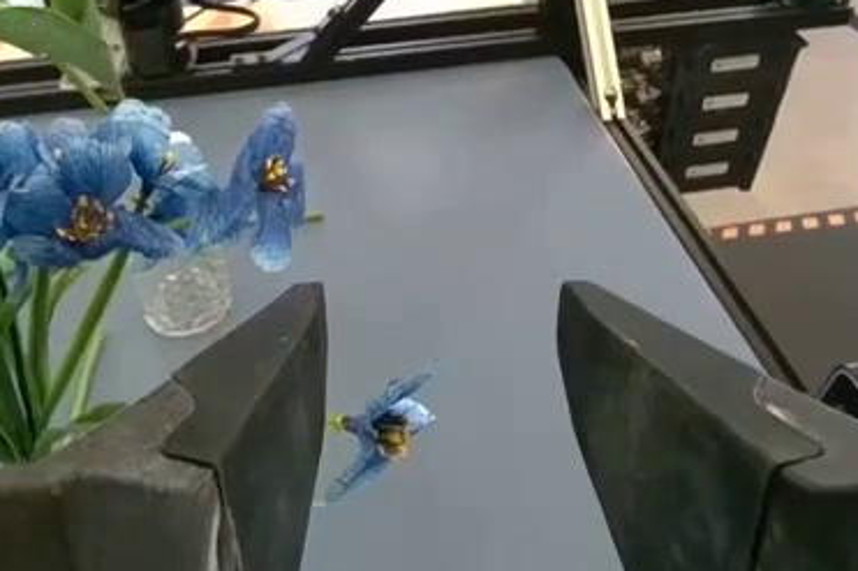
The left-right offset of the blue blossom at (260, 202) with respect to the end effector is four centimetres to the left.
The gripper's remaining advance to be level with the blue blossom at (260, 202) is six centimetres.
